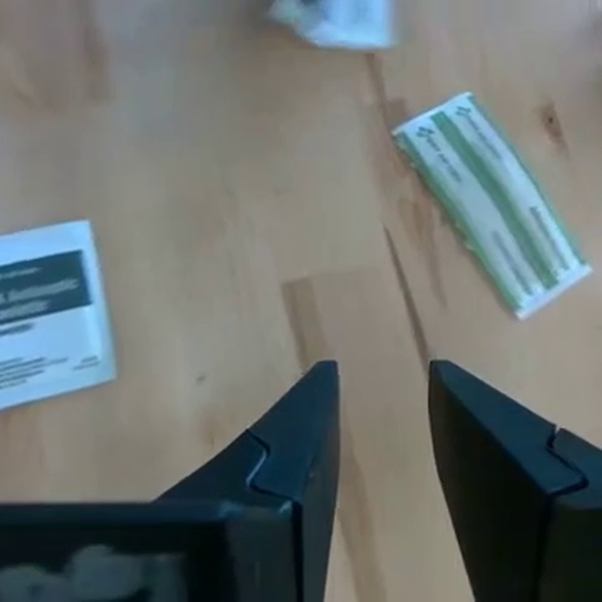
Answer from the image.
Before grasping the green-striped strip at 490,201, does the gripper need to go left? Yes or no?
no
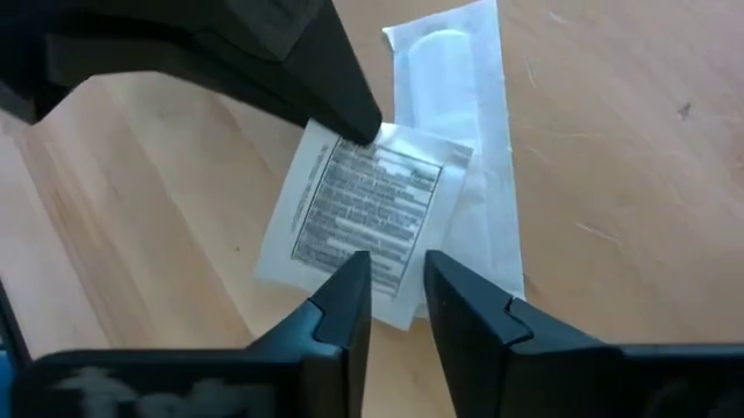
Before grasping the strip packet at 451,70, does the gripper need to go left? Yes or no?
no
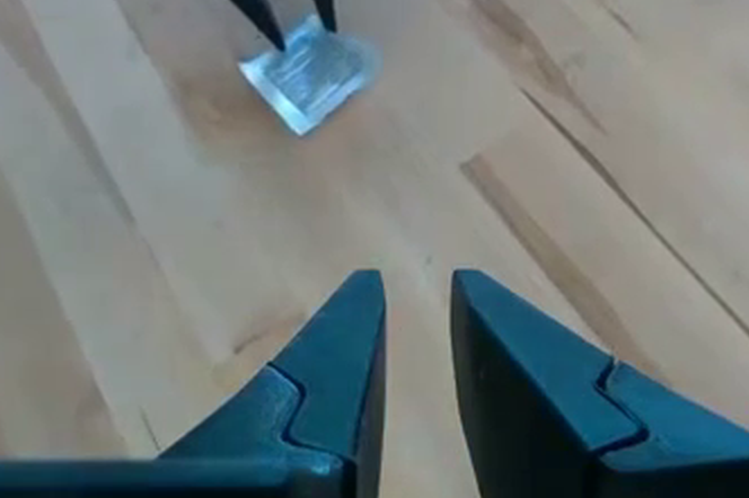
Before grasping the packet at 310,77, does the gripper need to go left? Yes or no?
yes
